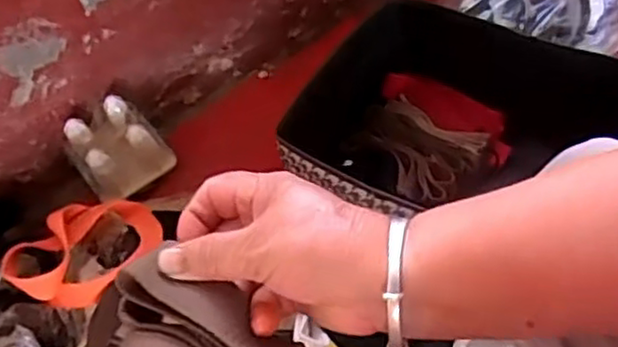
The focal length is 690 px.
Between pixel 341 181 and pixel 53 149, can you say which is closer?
pixel 341 181

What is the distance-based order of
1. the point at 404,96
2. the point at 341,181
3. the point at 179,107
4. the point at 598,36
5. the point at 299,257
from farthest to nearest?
the point at 179,107
the point at 404,96
the point at 598,36
the point at 341,181
the point at 299,257

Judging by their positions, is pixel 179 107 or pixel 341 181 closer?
pixel 341 181

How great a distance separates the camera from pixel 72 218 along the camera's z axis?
2.781 ft

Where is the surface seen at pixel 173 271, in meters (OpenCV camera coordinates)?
(-0.065, 0.047, 0.341)

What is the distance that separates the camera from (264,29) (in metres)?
1.163

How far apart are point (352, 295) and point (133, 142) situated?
0.735 m

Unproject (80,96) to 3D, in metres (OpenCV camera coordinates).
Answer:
(-0.327, -0.112, 1.024)

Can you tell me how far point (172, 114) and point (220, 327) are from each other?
33.90 inches

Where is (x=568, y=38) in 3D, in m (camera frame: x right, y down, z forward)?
(0.376, -0.196, 0.960)

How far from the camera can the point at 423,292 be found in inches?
11.88

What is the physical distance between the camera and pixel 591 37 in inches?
36.51

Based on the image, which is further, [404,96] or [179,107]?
[179,107]

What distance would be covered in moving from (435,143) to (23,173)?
0.609 meters

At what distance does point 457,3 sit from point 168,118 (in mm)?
499

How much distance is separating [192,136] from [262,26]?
0.225 meters

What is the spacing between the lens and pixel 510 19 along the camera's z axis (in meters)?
1.026

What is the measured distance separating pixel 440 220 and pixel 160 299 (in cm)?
13.8

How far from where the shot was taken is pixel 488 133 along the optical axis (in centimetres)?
97.6

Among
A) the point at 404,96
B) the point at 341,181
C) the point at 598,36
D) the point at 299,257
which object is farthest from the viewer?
the point at 404,96

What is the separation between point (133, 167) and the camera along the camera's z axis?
101.6 centimetres

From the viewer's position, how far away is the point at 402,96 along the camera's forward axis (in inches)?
41.09

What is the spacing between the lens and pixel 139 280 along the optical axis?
33.9cm
